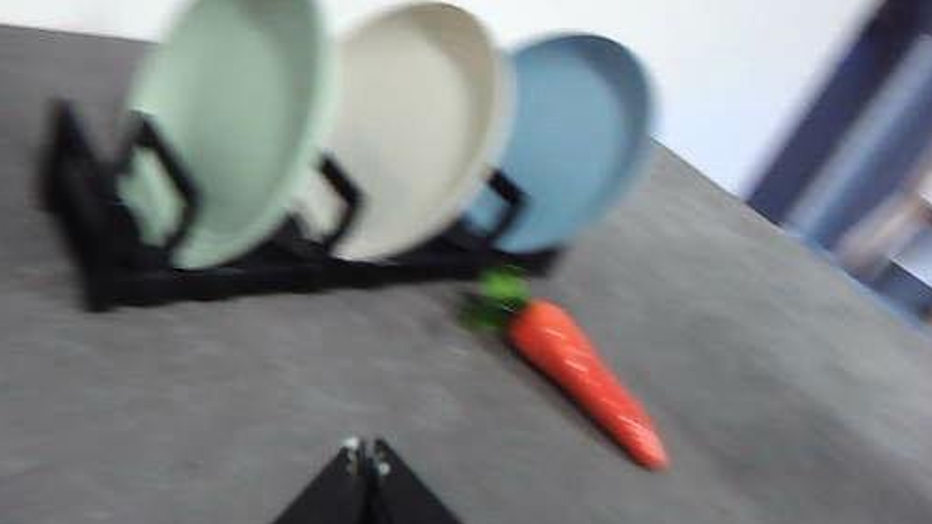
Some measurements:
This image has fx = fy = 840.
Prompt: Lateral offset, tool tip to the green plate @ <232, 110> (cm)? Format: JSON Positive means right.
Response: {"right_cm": -8.7}

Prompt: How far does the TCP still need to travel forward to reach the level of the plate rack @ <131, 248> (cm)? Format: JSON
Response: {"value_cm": 36.3}

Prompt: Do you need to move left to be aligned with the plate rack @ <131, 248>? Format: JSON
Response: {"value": true}

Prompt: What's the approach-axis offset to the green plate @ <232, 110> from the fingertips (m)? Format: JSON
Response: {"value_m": 0.440}

